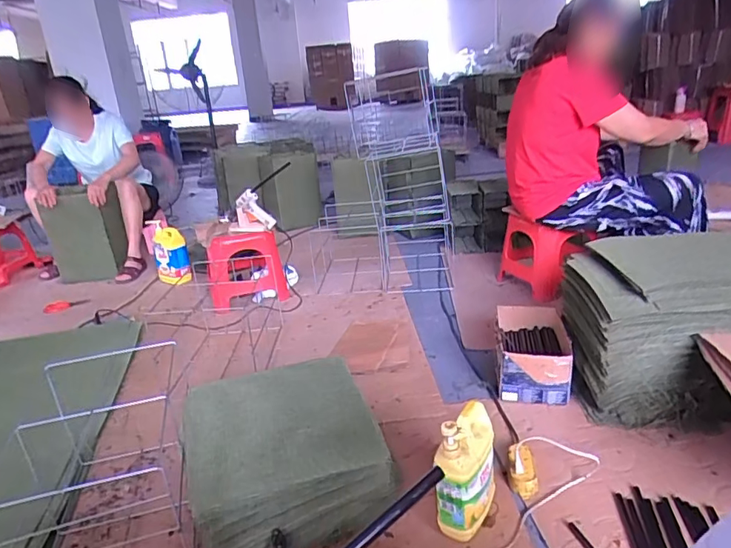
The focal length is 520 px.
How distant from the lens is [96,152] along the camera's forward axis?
2462 mm

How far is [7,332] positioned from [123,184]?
0.82 metres

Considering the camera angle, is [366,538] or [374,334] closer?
[366,538]

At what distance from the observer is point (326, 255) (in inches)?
90.22

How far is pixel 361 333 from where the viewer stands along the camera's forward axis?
65.96 inches

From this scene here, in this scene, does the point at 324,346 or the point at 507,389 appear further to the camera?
the point at 324,346

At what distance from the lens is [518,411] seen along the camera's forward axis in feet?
4.19

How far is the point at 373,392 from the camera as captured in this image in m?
1.37

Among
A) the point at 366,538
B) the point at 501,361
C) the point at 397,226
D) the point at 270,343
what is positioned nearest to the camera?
the point at 366,538

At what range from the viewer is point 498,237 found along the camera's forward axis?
2458mm

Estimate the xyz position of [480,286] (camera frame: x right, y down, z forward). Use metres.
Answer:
(0.422, 0.045, 1.902)

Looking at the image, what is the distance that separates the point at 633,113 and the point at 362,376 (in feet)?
3.81

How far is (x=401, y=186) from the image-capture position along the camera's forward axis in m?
2.30

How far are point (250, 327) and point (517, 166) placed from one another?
104.9cm

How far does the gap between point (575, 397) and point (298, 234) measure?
164.4 centimetres

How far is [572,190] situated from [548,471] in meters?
0.96

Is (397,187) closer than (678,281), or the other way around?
(678,281)

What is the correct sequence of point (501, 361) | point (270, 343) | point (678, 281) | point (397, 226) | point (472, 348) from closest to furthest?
point (678, 281)
point (501, 361)
point (472, 348)
point (270, 343)
point (397, 226)

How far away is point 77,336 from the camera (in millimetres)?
1742

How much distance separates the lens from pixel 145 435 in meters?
1.30

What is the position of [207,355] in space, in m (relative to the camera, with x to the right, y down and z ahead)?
(-0.493, 0.253, 1.616)

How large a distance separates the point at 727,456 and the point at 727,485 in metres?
0.09

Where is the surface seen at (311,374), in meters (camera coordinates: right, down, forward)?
(-0.114, 0.212, 1.090)
